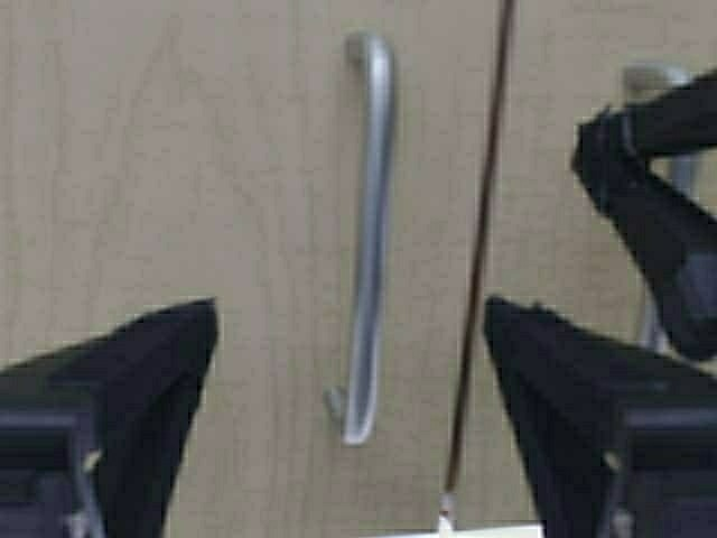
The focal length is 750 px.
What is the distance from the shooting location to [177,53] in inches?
8.00

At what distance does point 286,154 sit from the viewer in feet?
0.69

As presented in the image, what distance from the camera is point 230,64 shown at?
0.680 feet

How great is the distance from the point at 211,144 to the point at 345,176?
0.129ft

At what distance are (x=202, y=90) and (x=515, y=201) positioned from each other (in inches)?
3.90

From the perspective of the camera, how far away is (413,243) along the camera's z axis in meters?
0.23

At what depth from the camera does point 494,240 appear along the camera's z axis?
23.3 cm

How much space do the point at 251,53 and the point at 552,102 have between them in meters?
0.09

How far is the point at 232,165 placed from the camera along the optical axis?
212 millimetres

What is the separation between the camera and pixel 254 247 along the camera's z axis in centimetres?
22.3

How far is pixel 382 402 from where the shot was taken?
0.24 metres

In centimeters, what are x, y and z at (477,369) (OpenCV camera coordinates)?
(4.0, 2.7, 24.9)

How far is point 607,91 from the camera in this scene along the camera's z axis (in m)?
0.23

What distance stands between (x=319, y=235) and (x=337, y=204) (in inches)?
0.43

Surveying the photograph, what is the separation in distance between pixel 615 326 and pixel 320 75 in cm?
13.1

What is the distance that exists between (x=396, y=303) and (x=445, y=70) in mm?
72

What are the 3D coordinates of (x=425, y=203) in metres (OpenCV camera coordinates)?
(0.020, -0.026, 0.224)

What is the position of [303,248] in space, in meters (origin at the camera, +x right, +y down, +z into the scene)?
(-0.017, -0.012, 0.224)
